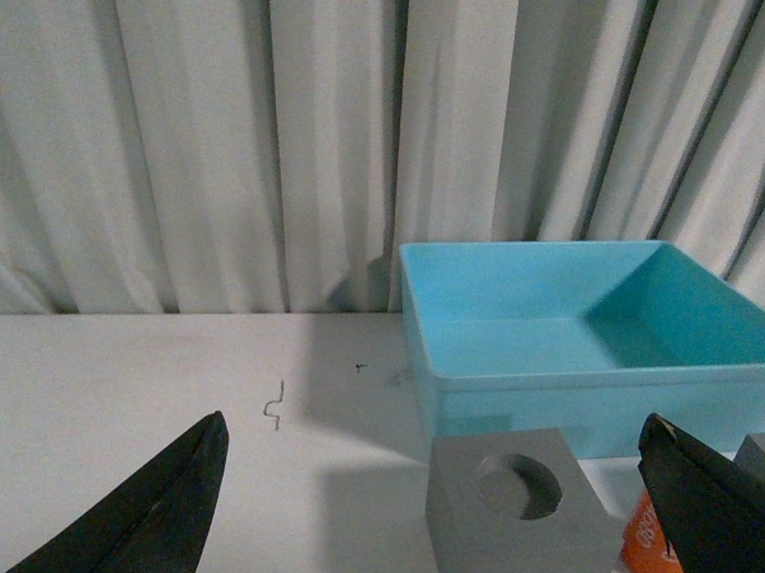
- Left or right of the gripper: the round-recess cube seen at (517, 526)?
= right
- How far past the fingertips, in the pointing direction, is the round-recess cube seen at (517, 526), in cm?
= 10.8
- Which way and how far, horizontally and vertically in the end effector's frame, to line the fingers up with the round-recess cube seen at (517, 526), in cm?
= 7.1 to the right / 17.7 down
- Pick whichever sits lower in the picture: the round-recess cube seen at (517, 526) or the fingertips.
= the round-recess cube seen at (517, 526)
